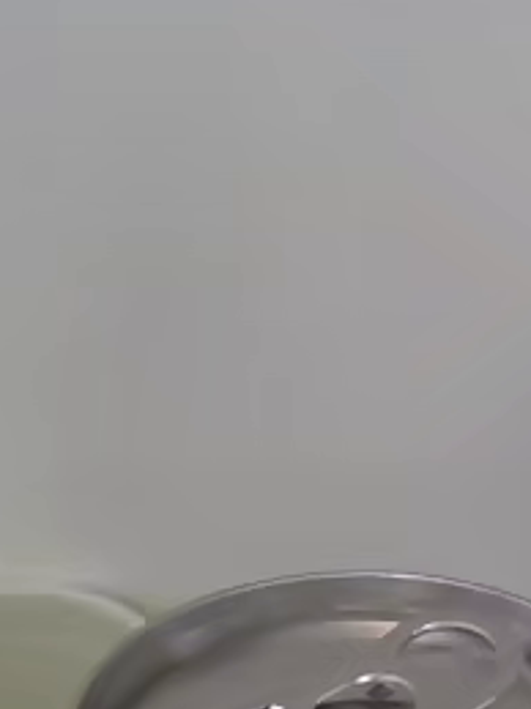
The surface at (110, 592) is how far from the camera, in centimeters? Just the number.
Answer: 36.3
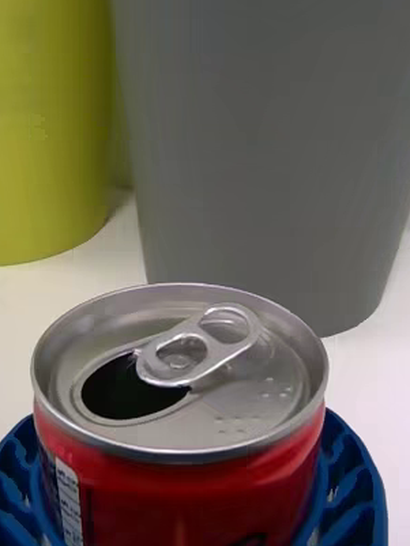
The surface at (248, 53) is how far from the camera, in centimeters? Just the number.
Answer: 21.4
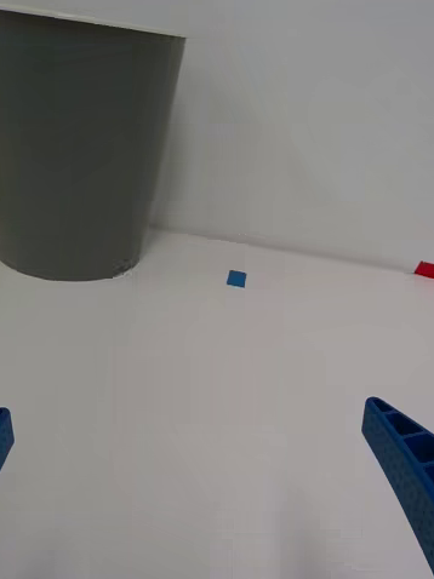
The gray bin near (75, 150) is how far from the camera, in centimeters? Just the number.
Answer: 38.7
